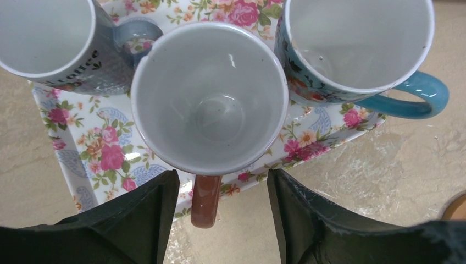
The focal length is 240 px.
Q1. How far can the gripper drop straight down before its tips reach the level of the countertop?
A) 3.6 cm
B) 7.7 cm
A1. B

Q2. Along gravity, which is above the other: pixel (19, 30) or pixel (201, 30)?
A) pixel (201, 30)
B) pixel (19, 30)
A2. A

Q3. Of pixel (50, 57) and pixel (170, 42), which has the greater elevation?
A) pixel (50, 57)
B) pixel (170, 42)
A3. B

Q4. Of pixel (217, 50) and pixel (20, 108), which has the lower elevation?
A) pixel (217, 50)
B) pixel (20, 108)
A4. B

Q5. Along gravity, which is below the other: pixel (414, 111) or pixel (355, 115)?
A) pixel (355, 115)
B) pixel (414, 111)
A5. A

